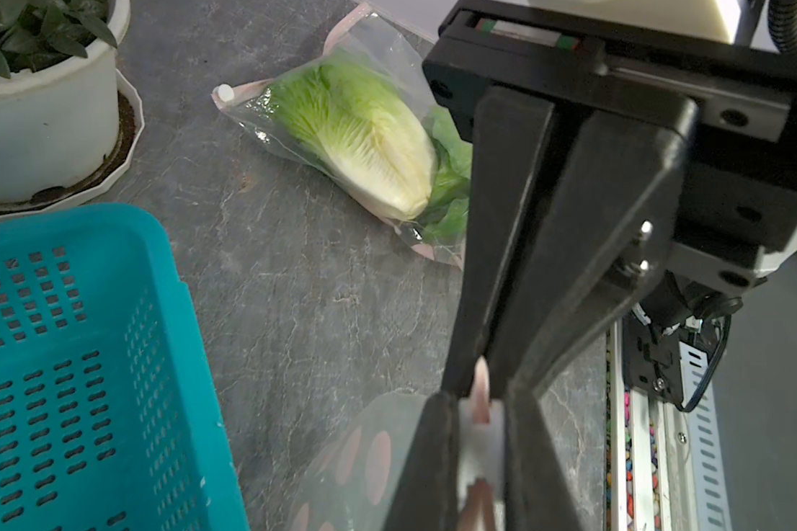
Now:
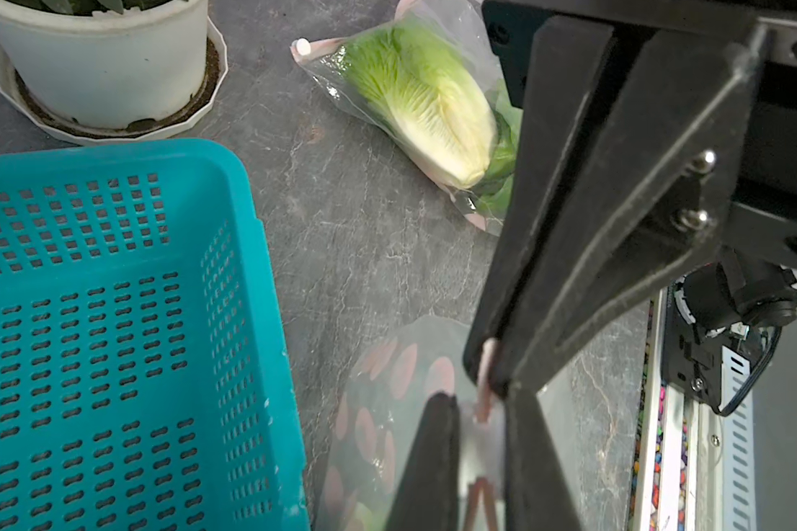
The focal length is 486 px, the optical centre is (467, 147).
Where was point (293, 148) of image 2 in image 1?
[224, 200]
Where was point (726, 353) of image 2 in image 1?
[683, 348]
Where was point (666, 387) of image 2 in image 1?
[629, 392]
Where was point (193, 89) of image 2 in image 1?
[106, 150]
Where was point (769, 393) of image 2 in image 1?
[728, 380]
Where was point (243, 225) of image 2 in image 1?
[165, 290]
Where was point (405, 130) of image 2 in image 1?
[341, 168]
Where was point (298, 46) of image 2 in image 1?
[220, 92]
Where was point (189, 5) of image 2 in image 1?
[88, 61]
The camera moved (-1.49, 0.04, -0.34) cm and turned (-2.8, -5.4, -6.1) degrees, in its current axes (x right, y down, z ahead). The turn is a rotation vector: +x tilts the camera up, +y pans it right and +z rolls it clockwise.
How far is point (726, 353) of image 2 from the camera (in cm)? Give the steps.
Same point in image 1: (683, 348)
Lens distortion: small, but non-square pixels can throw off triangulation
Depth ~ 54.6 cm
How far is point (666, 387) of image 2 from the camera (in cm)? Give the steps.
Same point in image 1: (629, 392)
Lens distortion: small, but non-square pixels can throw off triangulation
Depth ~ 49.8 cm
